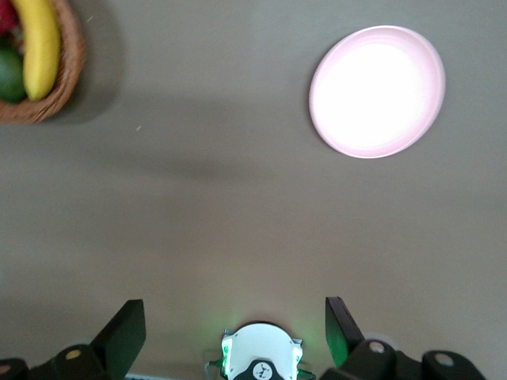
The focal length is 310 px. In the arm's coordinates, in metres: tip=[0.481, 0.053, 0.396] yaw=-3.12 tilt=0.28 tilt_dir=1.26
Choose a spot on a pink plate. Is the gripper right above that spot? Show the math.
Pink plate: pixel (377, 90)
Spot straight below the gripper: (267, 140)
Offset right in the picture ≈ 0.174 m
Offset up in the picture ≈ 0.083 m
Picture right, in the arm's axes = (cos(yaw), sin(yaw)) = (cos(-3.12), sin(-3.12)) = (-1.000, -0.022)
Picture up, in the arm's axes = (-sin(yaw), cos(yaw)) = (0.022, -1.000)
Move = offset right × picture right + offset up × picture up = 0.174 × (-1.000, -0.022) + 0.083 × (0.022, -1.000) = (-0.172, -0.087) m
New position = tip + move = (0.481, 0.053) + (-0.172, -0.087) = (0.309, -0.034) m
Distance to move = √((-0.172)² + (-0.087)²) = 0.193 m
Lined up (within 0.02 m)? 0.193 ≥ 0.02, so no
